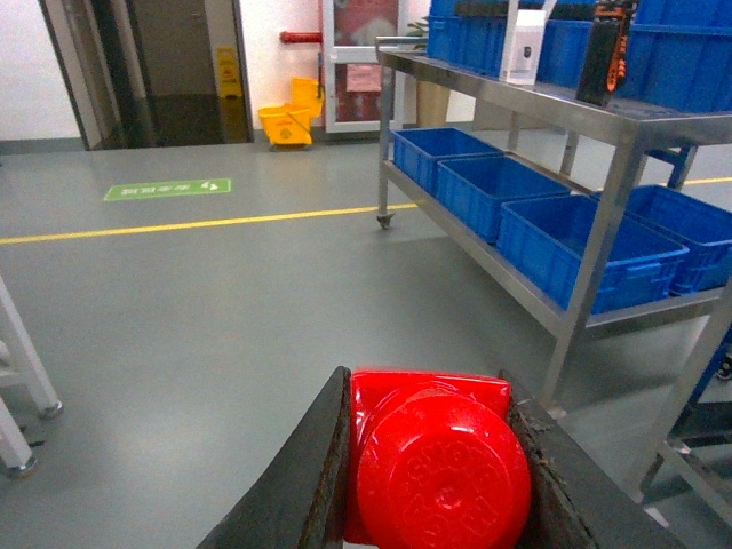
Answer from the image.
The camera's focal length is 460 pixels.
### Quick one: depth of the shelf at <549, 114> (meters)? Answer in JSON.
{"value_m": 1.12}

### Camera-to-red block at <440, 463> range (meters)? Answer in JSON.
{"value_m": 0.07}

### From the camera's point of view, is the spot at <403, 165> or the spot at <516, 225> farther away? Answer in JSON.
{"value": "spot at <403, 165>"}

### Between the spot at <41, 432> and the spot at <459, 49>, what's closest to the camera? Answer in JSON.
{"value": "spot at <41, 432>"}

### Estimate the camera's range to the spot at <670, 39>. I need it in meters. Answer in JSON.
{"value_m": 1.09}

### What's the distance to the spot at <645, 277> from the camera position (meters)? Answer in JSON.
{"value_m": 1.20}

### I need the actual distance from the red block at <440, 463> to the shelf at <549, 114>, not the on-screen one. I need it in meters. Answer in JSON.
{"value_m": 1.22}

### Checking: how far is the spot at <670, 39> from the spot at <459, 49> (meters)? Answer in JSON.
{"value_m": 0.85}

